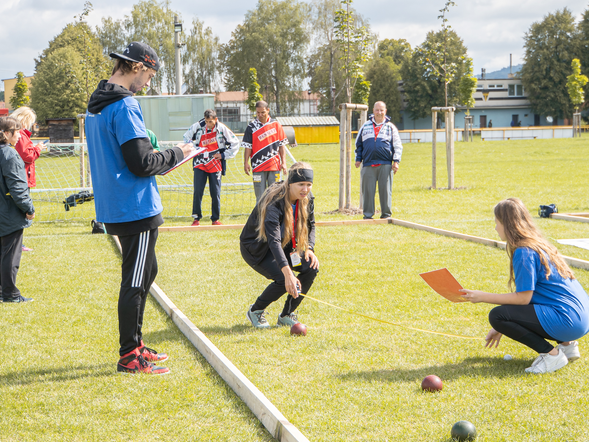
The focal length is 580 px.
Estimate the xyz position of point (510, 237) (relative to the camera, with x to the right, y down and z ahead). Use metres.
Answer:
(1.42, 0.11, 3.77)

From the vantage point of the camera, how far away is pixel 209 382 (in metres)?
3.78

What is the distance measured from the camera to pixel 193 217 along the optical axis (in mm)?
11048

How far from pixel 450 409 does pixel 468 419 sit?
15 centimetres

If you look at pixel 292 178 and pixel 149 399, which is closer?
pixel 149 399

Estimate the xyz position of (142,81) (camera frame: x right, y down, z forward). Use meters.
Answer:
(-0.99, -0.91, 3.79)

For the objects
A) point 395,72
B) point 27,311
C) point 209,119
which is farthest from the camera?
point 395,72

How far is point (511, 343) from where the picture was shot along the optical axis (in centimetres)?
439

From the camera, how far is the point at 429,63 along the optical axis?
17.3 metres

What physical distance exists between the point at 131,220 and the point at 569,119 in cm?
7280

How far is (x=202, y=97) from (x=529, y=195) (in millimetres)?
20758

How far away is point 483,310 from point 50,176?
17.9 metres

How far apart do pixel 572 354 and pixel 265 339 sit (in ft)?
7.31

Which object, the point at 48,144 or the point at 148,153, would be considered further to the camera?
the point at 48,144

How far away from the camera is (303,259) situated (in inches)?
193

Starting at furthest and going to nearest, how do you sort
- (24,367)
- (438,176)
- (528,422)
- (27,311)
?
(438,176)
(27,311)
(24,367)
(528,422)

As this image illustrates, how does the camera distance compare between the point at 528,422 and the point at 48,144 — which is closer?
the point at 528,422

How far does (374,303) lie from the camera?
18.1ft

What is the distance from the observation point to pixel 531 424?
3.09 meters

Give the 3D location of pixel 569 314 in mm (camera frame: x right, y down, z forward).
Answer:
(1791, 608, 3749)

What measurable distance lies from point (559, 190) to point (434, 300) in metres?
10.2

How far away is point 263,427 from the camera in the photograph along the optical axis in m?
3.20

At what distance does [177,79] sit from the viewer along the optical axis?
77.4ft
